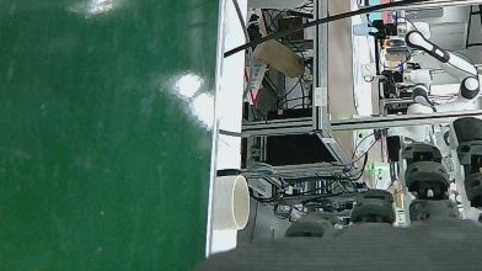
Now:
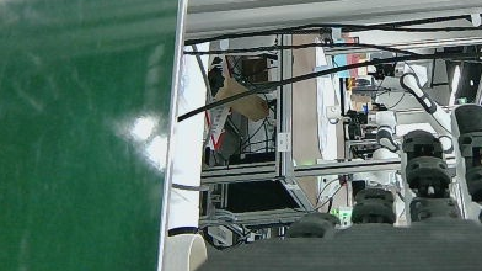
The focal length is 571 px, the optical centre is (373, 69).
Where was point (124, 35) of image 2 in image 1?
out of view
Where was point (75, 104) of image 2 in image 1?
[129, 14]
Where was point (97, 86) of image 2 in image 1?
[148, 2]
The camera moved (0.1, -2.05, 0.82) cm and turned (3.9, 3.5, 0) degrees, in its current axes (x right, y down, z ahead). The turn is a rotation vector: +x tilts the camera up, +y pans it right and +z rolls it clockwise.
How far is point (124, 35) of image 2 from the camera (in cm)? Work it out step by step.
Same point in image 1: out of view, so can't triangulate
Depth by eye: about 27.8 cm
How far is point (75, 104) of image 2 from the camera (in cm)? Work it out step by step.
Same point in image 1: (129, 14)
Lens distortion: small
Without the rotation = (129, 14) rotated by (-3.9, -3.5, 0) degrees = (88, 52)
Parallax in y = 52 - 104 = -52 px
Pixels from centre = 52 - 69 = -17 px
Depth = (focal length * move down - pixels from centre * move ahead) / parallax = (571 * (-2.05) - (-17) * 0.82) / (-52) = (-1170.55 - (-13.94)) / (-52) = -1156.61 / (-52) = 22.2 cm
